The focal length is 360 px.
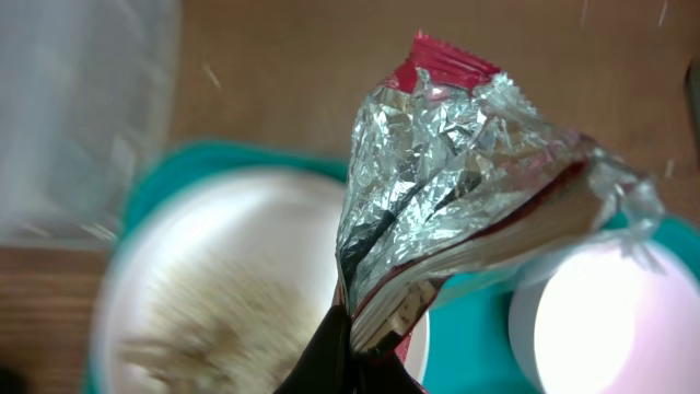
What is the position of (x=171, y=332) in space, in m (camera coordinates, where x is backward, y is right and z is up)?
(-0.209, -0.107, -0.079)

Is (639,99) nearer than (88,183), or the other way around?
(88,183)

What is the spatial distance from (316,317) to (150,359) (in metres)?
0.099

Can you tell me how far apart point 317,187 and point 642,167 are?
26.1 cm

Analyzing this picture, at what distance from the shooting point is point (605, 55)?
28.8 cm

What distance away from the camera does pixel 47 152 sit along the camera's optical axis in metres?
0.221

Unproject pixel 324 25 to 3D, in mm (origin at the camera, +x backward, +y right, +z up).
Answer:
(-257, -20, 125)

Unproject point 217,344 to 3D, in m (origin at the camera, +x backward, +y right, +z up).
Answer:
(-0.205, -0.078, -0.085)

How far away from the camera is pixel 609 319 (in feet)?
0.826

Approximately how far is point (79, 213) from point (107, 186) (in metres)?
0.023

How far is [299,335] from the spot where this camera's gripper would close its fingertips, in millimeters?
134

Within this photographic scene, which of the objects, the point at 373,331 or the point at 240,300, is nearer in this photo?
the point at 373,331

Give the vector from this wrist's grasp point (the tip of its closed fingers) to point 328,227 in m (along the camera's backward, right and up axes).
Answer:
(-0.135, -0.014, 0.015)

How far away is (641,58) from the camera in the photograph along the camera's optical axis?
0.961 feet

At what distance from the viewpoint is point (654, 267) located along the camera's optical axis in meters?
0.227

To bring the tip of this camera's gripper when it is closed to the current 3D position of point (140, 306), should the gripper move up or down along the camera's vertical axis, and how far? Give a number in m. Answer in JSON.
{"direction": "down", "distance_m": 0.030}

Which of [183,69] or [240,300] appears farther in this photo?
[183,69]

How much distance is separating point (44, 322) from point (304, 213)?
168 millimetres

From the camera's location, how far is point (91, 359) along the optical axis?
21.1cm

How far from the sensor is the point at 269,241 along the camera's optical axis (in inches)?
8.89

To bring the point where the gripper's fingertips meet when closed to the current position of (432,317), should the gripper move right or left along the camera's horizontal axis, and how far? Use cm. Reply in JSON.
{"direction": "right", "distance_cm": 5.6}

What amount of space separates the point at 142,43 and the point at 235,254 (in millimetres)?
155

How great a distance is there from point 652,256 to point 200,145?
0.294 meters

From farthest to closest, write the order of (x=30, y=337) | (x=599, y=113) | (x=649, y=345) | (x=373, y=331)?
(x=599, y=113) → (x=649, y=345) → (x=30, y=337) → (x=373, y=331)

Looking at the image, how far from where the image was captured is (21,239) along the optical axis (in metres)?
0.214

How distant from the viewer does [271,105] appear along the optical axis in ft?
0.804

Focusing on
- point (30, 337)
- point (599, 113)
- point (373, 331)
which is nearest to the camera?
point (373, 331)
